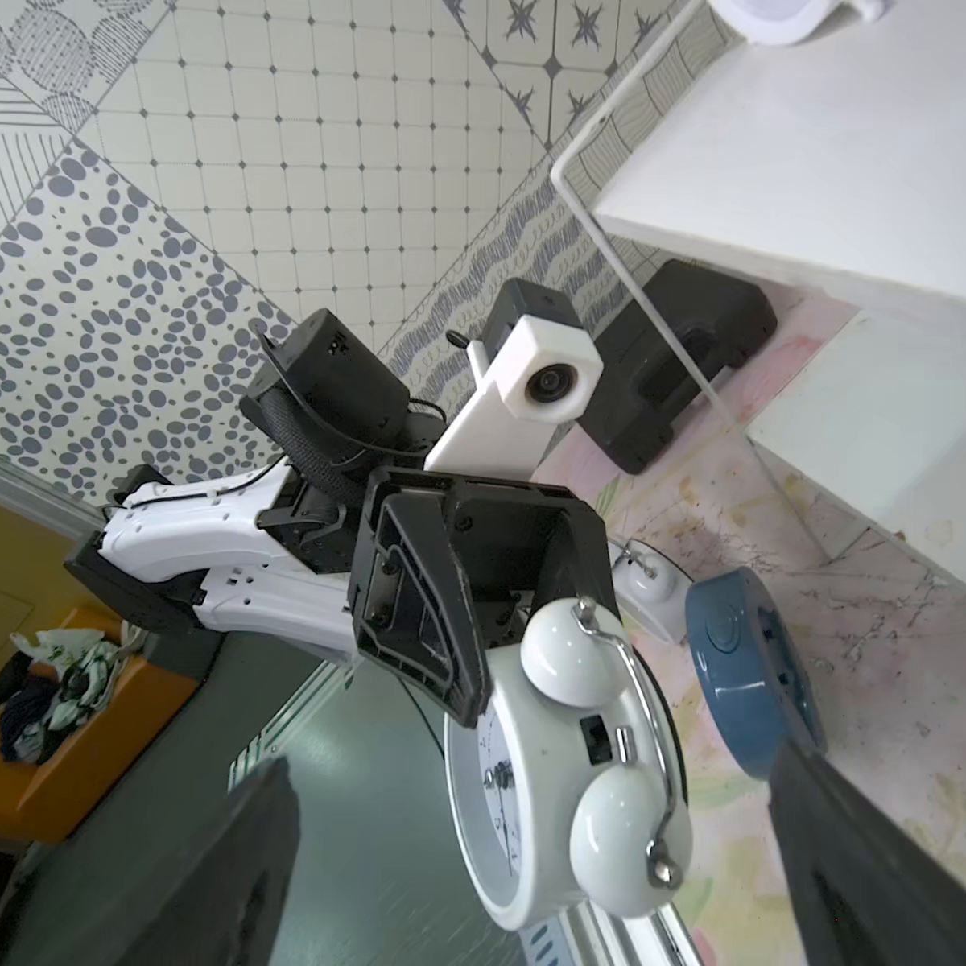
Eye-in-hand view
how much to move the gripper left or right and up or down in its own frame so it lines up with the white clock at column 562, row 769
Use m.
Right: 0.01 meters, down: 0.04 meters.
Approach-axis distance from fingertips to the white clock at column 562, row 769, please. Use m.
About 0.04 meters.
